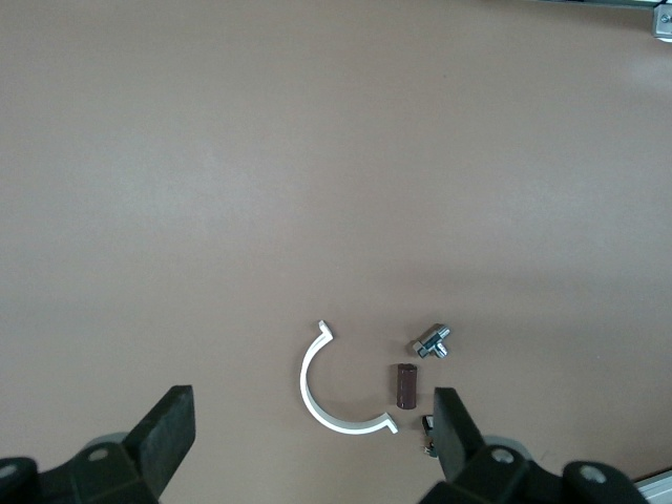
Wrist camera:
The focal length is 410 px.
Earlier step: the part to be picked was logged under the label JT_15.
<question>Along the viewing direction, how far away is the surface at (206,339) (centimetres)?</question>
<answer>About 60.7 centimetres.</answer>
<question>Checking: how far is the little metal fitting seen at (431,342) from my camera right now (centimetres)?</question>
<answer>About 59.9 centimetres.</answer>
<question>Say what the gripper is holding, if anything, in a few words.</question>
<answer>Nothing, it's empty.</answer>
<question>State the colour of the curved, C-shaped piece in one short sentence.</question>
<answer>The curved piece is white.</answer>
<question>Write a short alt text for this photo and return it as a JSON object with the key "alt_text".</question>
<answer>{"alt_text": "A white curved piece, a small dark brown block and small metal fittings on a plain beige surface, with black gripper fingers at the bottom edge."}</answer>
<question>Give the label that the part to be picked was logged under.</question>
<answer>JT_15</answer>
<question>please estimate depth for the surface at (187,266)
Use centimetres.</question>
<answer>About 59.7 centimetres.</answer>
